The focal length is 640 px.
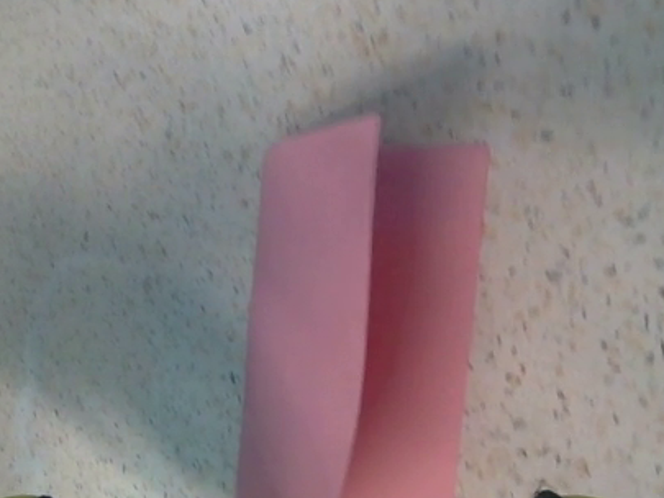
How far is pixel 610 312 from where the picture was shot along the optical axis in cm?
17.1

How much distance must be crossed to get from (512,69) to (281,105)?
9.3 cm

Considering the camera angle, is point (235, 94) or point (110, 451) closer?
point (235, 94)

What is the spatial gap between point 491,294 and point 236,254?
0.112 m

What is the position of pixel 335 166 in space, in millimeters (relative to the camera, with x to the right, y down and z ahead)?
(1, -29, 232)

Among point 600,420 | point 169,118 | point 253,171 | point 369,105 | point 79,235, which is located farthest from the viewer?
point 79,235

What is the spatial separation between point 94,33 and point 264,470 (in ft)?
0.818

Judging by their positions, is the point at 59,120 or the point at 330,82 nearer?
the point at 330,82

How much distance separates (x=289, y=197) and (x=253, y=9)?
0.269ft

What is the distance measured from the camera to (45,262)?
370mm

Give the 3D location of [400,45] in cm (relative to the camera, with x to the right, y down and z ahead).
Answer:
(2.2, -6.7, 21.8)

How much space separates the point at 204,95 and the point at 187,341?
0.109 m

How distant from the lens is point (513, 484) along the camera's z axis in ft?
0.603

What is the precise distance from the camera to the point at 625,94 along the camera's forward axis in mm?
173

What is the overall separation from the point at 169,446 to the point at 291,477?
0.078m

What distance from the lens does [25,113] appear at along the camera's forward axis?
0.396 meters

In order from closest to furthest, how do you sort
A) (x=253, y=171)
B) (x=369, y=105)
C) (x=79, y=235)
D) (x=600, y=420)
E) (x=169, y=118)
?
(x=600, y=420), (x=369, y=105), (x=253, y=171), (x=169, y=118), (x=79, y=235)

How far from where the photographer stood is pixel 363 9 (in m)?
0.229

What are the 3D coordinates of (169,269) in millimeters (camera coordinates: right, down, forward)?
(-75, 10, 292)

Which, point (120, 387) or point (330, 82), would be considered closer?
point (330, 82)

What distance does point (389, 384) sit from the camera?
21.3 centimetres

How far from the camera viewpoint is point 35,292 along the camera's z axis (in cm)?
37.8

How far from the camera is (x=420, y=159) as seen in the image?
0.211 m
